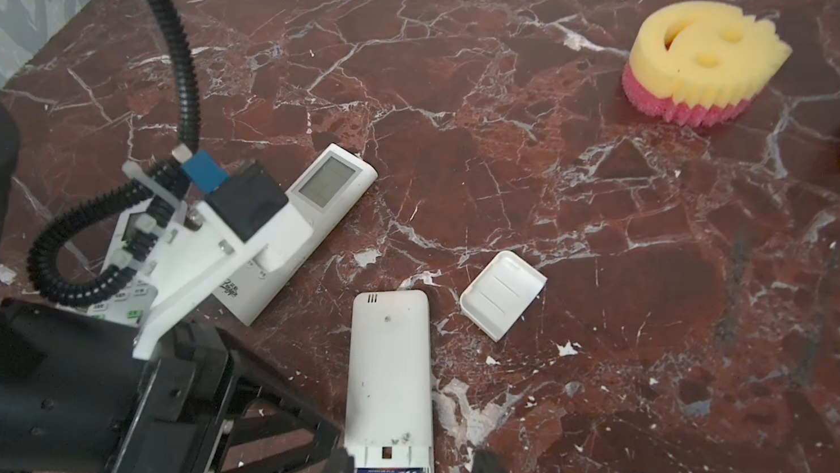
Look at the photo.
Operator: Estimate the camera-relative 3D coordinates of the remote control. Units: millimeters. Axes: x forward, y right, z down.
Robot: [244, -11, 76]
